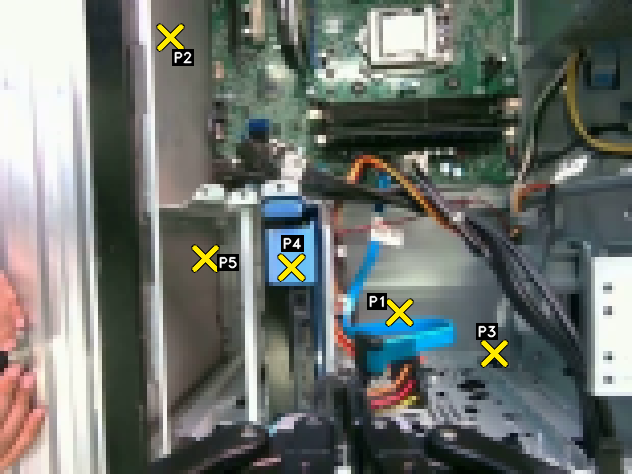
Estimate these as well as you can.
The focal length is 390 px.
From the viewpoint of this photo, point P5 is 307 millimetres away.
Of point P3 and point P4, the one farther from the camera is point P3.
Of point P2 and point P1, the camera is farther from point P1.
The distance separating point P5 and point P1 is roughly 167 millimetres.
